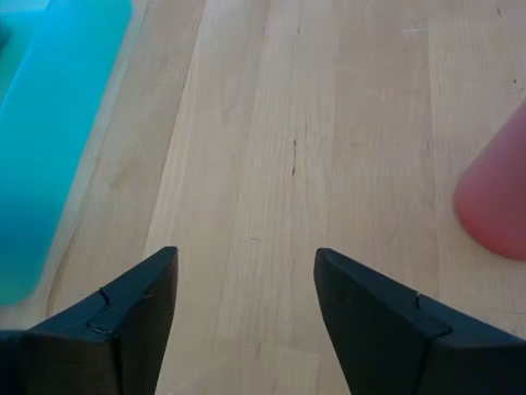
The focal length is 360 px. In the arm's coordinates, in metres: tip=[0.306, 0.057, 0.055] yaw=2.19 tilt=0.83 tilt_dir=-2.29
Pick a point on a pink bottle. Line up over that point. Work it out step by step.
Pink bottle: at (507, 191)
Spot straight below the gripper: (268, 300)
Error right in the picture ≈ 0.090 m
Error up in the picture ≈ 0.026 m
Picture right, in the arm's axes = (cos(yaw), sin(yaw)) = (cos(2.19), sin(2.19)) = (-0.580, 0.814)
Picture up, in the arm's axes = (-sin(yaw), cos(yaw)) = (-0.814, -0.580)
Move = error right * picture right + error up * picture up = 0.090 * (-0.580, 0.814) + 0.026 * (-0.814, -0.580) = (-0.073, 0.058) m
Target = tip + move = (0.306, 0.057) + (-0.073, 0.058) = (0.233, 0.115) m
Length of the move = sqrt((-0.073)^2 + 0.058^2) = 0.093 m
Lined up already (within 0.02 m)? 0.093 >= 0.02, so no
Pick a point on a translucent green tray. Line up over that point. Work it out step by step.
Translucent green tray: at (13, 115)
Spot straight below the gripper: (268, 300)
Error right in the picture ≈ -0.108 m
Error up in the picture ≈ 0.079 m
Picture right, in the arm's axes = (cos(yaw), sin(yaw)) = (cos(2.19), sin(2.19)) = (-0.580, 0.814)
Picture up, in the arm's axes = (-sin(yaw), cos(yaw)) = (-0.814, -0.580)
Move = error right * picture right + error up * picture up = -0.108 * (-0.580, 0.814) + 0.079 * (-0.814, -0.580) = (-0.002, -0.134) m
Target = tip + move = (0.306, 0.057) + (-0.002, -0.134) = (0.304, -0.077) m
Length of the move = sqrt((-0.002)^2 + (-0.134)^2) = 0.134 m
Lined up already (within 0.02 m)? 0.134 >= 0.02, so no
